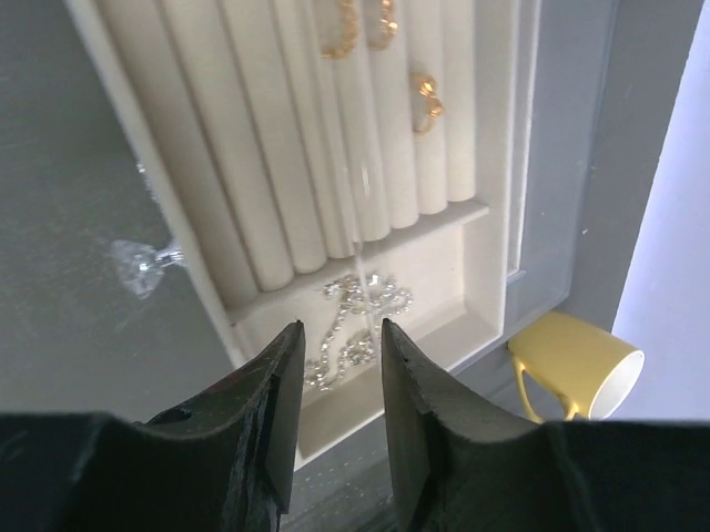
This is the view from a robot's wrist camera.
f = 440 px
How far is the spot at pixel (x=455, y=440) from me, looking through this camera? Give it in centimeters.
5.3 cm
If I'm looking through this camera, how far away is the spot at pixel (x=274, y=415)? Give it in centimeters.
8.3 cm
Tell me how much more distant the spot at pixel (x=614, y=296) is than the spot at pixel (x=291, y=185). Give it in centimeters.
41.7 cm
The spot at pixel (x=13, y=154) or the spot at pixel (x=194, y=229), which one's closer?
the spot at pixel (x=194, y=229)
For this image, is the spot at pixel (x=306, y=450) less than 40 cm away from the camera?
yes
